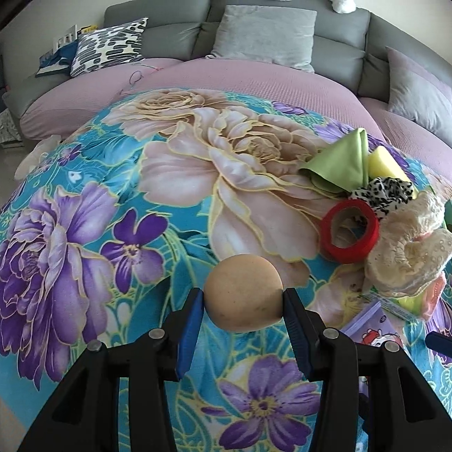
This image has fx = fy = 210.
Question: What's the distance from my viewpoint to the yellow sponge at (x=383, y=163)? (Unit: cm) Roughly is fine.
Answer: 18 centimetres.

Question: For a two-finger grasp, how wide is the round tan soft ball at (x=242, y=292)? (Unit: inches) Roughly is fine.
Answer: 2 inches.

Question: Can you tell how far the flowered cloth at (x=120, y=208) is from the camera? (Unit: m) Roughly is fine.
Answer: 0.18 metres.

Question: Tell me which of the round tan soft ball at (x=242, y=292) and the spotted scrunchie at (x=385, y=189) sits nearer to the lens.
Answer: The round tan soft ball.

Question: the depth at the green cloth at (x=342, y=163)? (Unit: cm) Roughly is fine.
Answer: 20 centimetres.

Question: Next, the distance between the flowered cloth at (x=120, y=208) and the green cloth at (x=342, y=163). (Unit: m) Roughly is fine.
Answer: 0.23 metres.

